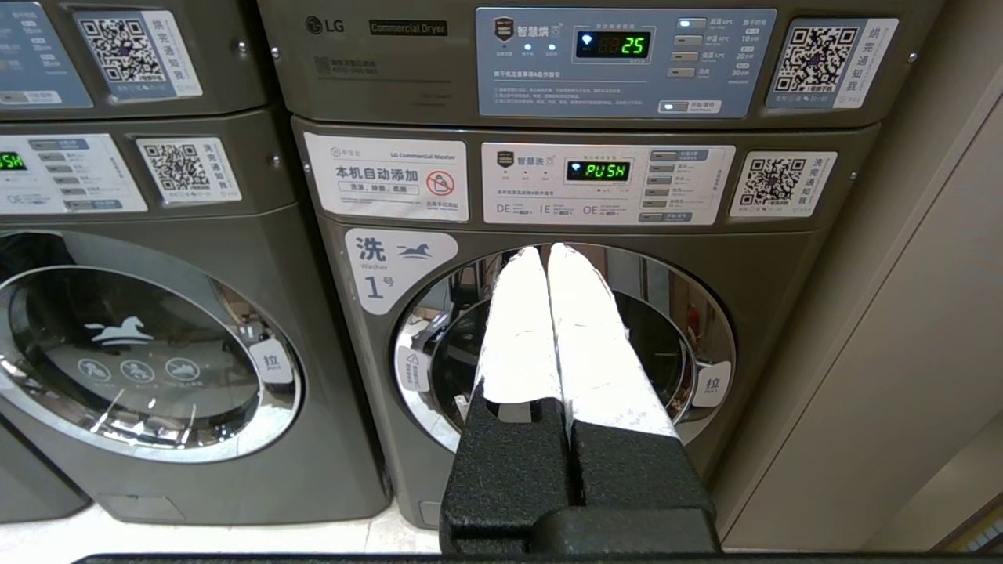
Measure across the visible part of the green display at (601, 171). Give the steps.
Actual size ≈ 7.0 cm
Endpoints: (566, 171), (629, 171)
Size in pixels = 629 − 566 = 63 px
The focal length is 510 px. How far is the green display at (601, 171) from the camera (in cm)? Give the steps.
Depth = focal length × actual size / size in pixels = 510 × 7.0 / 63 = 56.7 cm
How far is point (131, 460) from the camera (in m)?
0.989
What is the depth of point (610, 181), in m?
0.574
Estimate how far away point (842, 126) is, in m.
0.538
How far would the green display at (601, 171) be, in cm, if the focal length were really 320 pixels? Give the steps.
Depth = focal length × actual size / size in pixels = 320 × 7.0 / 63 = 35.6 cm
